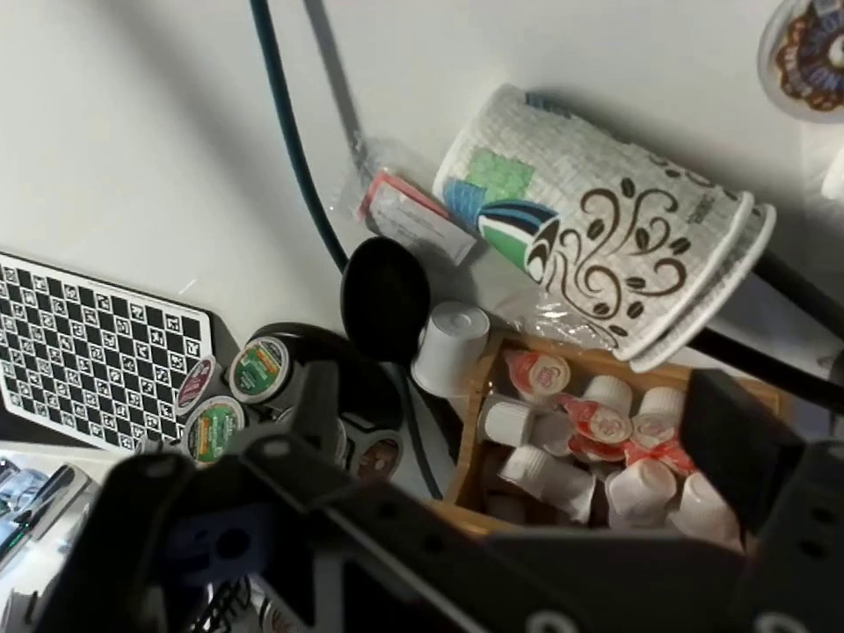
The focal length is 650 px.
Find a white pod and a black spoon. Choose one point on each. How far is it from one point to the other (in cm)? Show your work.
White pod: at (451, 347), depth: about 39.0 cm
Black spoon: at (384, 299), depth: about 39.3 cm
Difference in the image plane: about 5.0 cm
Depth difference = 39.3 - 39.0 = 0.3 cm
Total distance = sqrt(difference in the image plane^2 + depth difference^2) = sqrt(5.0^2 + 0.3^2) = 5.0 cm
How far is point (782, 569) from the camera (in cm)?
8.0
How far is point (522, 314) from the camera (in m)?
0.39
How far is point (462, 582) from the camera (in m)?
0.08
